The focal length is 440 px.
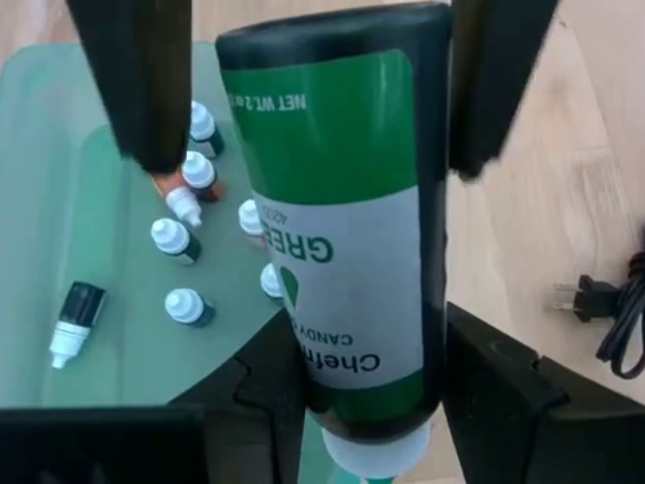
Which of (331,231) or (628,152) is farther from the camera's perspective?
(628,152)

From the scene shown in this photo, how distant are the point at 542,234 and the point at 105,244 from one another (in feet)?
0.91

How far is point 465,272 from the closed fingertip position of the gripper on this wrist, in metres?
0.17

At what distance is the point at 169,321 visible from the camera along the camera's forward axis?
0.26 meters

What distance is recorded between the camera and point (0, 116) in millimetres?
242

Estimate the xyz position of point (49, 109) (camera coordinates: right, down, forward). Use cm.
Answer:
(-17.2, -8.3, 27.5)

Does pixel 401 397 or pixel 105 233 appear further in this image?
pixel 105 233

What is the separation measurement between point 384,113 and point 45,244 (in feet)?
0.93

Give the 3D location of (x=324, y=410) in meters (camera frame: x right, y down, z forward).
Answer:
(0.000, 0.034, 0.088)

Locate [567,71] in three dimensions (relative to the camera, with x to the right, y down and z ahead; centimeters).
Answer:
(16.8, -11.6, 29.3)

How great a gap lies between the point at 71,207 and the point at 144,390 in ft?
0.44

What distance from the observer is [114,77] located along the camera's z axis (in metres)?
0.06

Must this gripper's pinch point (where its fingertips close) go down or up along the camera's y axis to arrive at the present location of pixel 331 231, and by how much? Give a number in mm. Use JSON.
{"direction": "up", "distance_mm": 21}

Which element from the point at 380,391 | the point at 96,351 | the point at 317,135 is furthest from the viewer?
the point at 96,351

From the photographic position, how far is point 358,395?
8.2 centimetres

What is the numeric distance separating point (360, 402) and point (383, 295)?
0.079 ft

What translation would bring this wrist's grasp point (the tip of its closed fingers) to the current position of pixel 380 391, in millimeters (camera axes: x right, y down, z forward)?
(-1, 9, -28)

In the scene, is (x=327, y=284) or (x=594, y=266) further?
(x=594, y=266)

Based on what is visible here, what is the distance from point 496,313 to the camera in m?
0.25

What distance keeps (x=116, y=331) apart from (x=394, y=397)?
0.22m

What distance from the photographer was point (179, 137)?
69mm

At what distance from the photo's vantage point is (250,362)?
0.07 meters

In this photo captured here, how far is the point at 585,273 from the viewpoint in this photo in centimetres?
25.6

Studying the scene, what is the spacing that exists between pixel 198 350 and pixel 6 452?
0.749 feet

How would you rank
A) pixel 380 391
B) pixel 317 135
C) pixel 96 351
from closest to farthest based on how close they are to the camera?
pixel 317 135
pixel 380 391
pixel 96 351

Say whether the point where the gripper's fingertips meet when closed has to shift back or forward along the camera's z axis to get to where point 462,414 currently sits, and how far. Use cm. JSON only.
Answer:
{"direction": "back", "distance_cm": 2.7}

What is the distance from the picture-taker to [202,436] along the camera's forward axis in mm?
37
